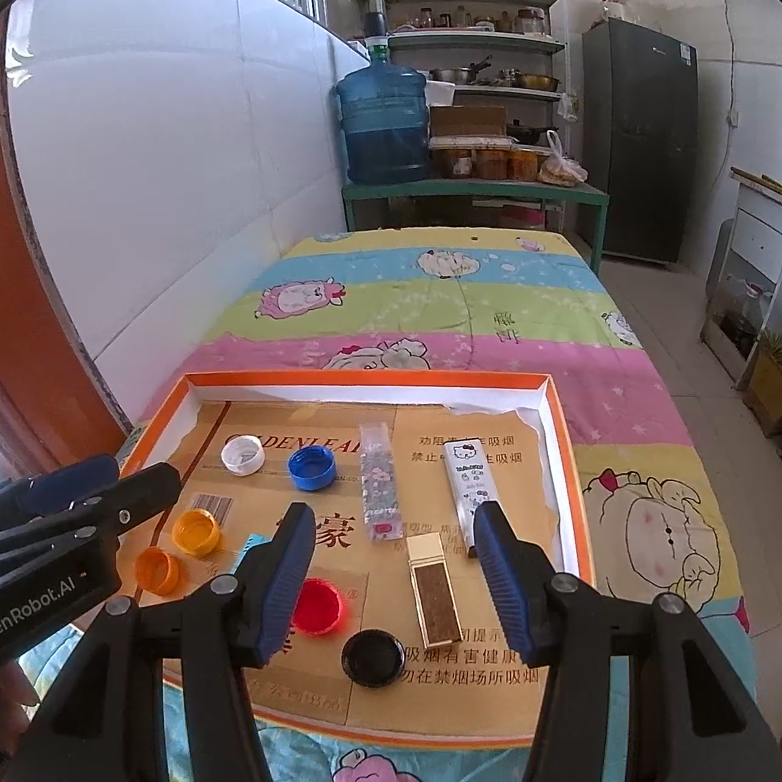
I need the width of the blue cap @ (310, 467). Reply in plain English.
The true width of the blue cap @ (310, 467) is 0.031 m.
Compare the depth of the blue cap @ (310, 467) and the black cap @ (371, 658); which is closer to the camera? Reply in plain English.
Comparing the blue cap @ (310, 467) with the black cap @ (371, 658), the nearer to the camera is the black cap.
